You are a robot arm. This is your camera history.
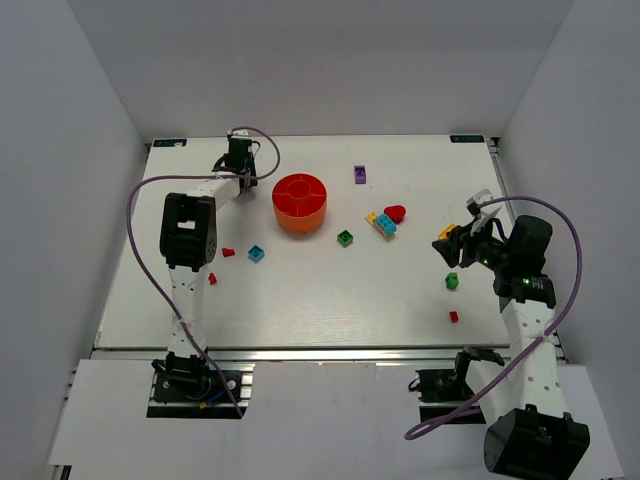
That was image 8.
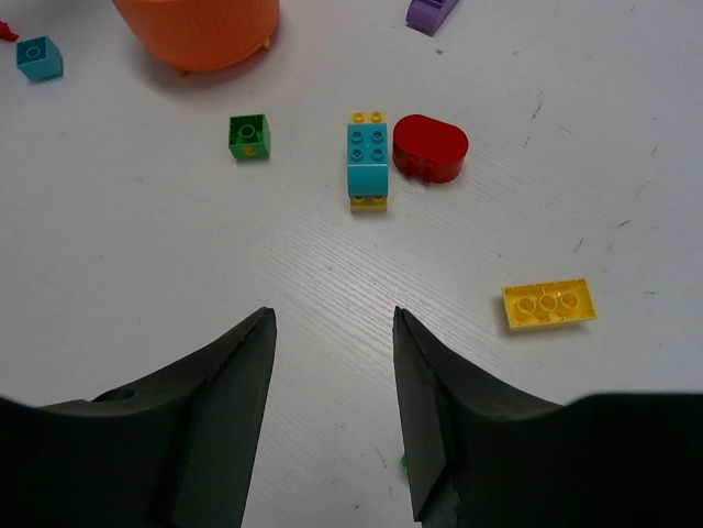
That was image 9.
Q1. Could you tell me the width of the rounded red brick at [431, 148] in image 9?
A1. ~6.0 cm

